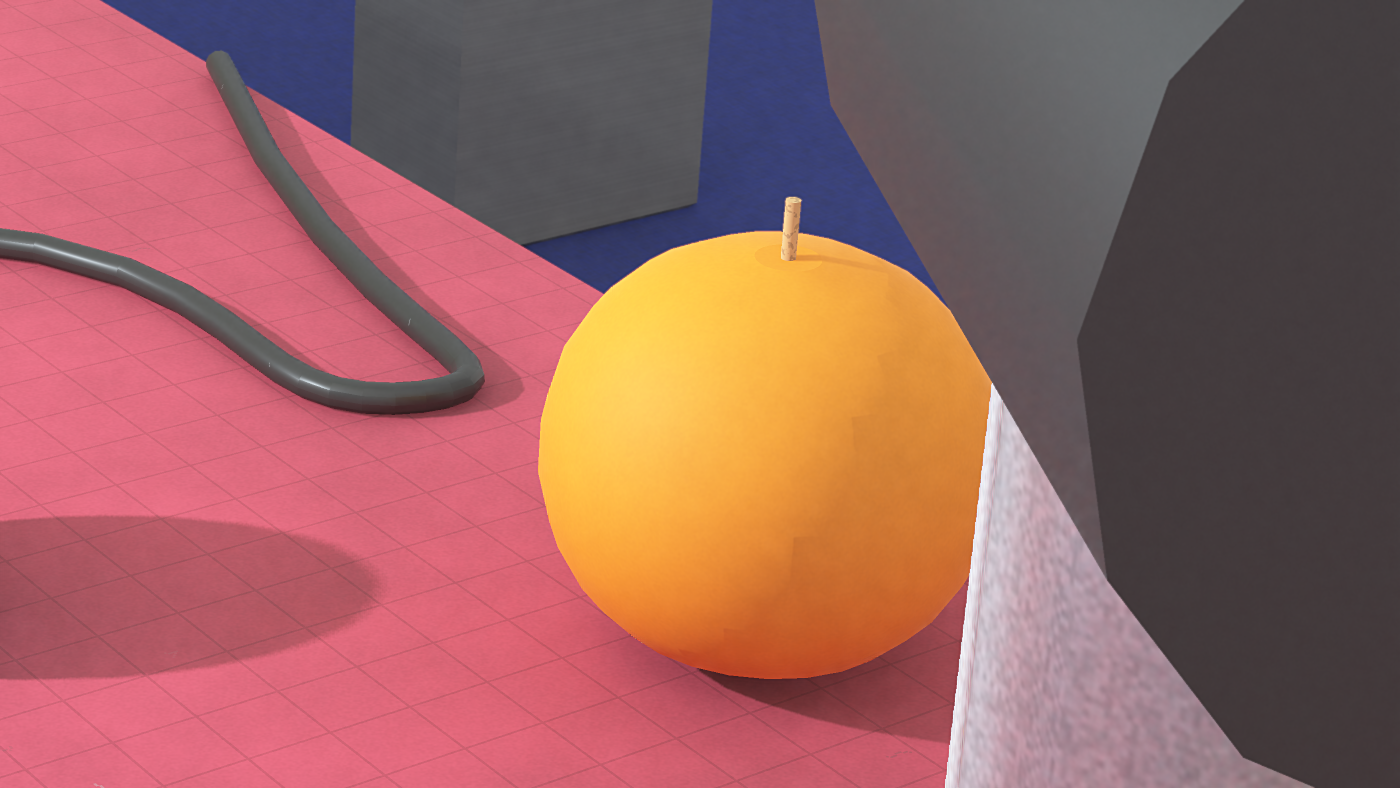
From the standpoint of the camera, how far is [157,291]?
0.73 metres

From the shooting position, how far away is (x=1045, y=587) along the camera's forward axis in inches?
14.14

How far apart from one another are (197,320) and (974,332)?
397 millimetres

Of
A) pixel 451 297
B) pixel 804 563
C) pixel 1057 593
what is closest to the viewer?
pixel 1057 593

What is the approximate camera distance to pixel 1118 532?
307 mm

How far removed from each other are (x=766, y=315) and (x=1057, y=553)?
229 mm

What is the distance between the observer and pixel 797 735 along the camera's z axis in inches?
23.60

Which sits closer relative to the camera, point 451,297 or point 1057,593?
point 1057,593

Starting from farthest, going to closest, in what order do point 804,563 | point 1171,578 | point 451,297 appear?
point 451,297 → point 804,563 → point 1171,578

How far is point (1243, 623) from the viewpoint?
0.31 meters

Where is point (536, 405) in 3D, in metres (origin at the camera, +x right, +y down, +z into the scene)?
(-0.031, 0.002, 0.705)

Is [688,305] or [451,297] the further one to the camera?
[451,297]

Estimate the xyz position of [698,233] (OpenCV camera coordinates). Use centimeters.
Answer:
(-0.1, -11.0, 250.8)

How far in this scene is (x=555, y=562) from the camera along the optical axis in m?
0.65

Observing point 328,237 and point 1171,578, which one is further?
point 328,237

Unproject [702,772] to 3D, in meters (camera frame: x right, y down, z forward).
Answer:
(0.000, 0.060, 0.587)

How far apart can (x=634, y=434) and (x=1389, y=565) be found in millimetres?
277

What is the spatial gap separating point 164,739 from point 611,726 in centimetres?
7.2

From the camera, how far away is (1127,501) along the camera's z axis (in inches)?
12.02

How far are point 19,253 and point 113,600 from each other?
0.14 metres

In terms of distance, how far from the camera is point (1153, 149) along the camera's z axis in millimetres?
292

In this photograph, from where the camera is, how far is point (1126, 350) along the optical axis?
0.981 feet

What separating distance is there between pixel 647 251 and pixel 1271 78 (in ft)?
7.17
